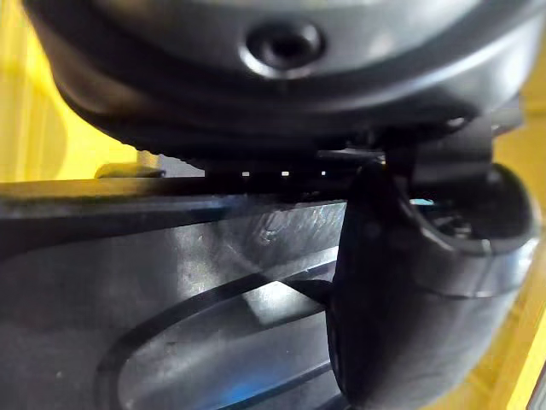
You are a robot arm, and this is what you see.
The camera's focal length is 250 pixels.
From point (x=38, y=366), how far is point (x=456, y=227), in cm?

10.1

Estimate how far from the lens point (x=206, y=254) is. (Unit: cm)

7.2

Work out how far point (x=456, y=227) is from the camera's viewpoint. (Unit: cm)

5.0

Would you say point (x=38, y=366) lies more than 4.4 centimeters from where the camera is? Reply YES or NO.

YES

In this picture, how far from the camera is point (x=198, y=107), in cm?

4.7

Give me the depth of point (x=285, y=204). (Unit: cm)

7.8

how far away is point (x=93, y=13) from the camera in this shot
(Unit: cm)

3.8

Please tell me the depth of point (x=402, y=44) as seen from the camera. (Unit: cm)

4.1

